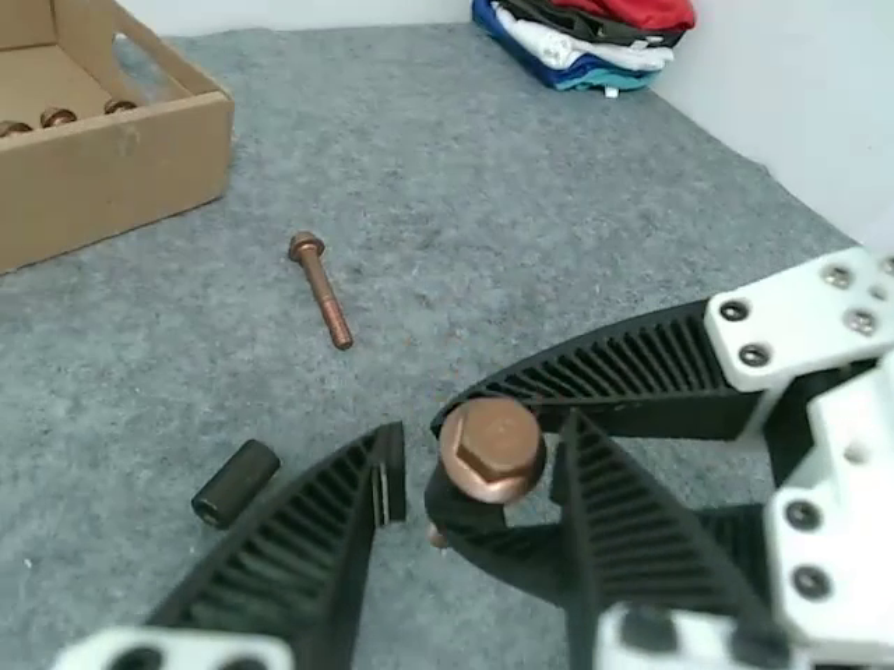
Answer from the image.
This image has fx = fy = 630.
- open gripper how much for the copper bolt at (489, 447)? Reply in plain English.
- The copper bolt at (489, 447) is roughly 2.1 cm across.
